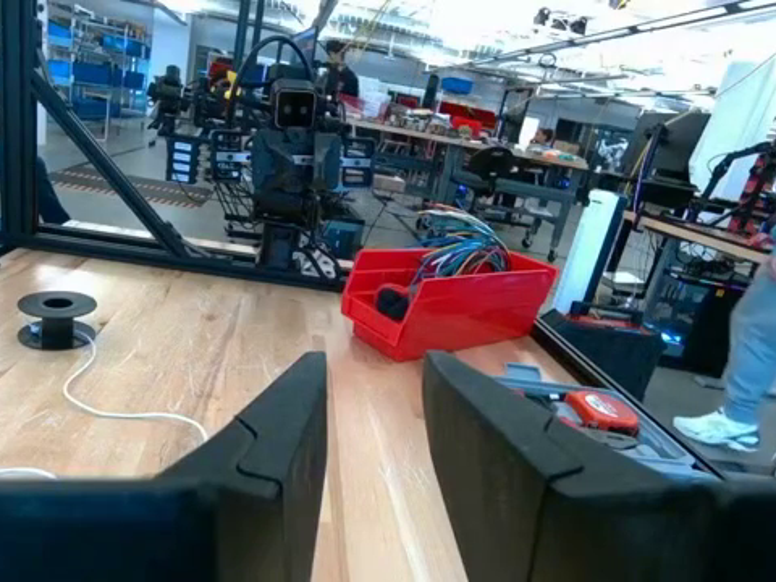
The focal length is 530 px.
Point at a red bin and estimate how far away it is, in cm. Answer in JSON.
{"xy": [472, 309], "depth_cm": 60.4}
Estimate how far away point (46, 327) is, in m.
0.459
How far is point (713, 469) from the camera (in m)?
0.424
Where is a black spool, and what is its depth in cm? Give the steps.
Position in the image: (55, 306)
Edges: (57, 291), (57, 350)
Apparent size = 350 - 291 = 59 px
Actual size: about 5.5 cm
Depth = focal length * actual size / apparent size = 530 * 5.5 / 59 = 49.4 cm
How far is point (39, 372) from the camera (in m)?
0.427
